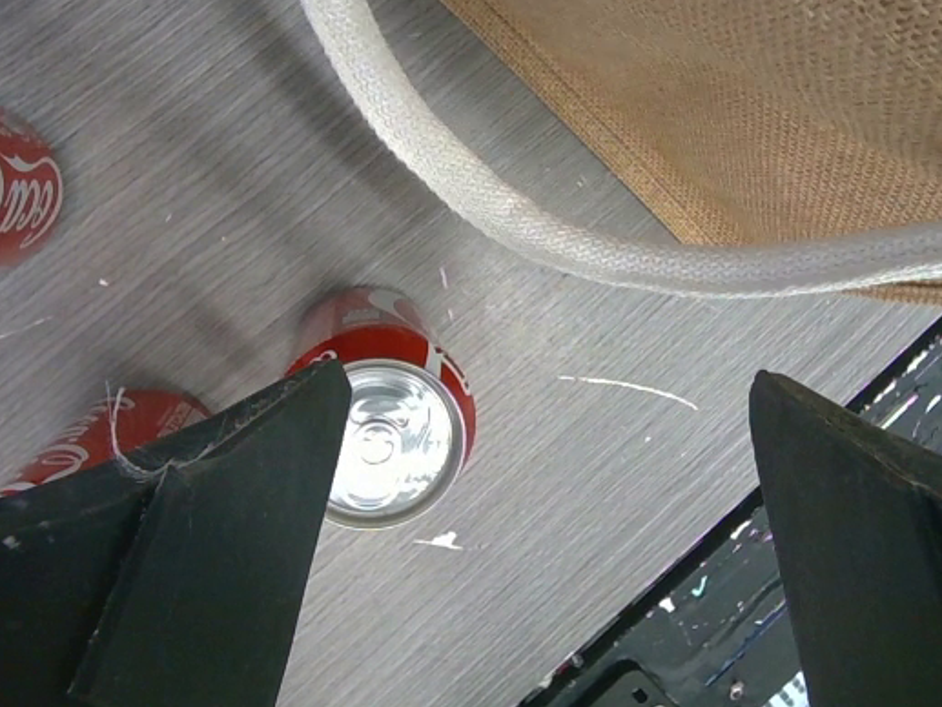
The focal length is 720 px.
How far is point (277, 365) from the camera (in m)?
0.310
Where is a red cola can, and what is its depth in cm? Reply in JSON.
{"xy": [17, 175], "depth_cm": 23.1}
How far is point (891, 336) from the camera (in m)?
0.405
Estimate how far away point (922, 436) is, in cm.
42.1
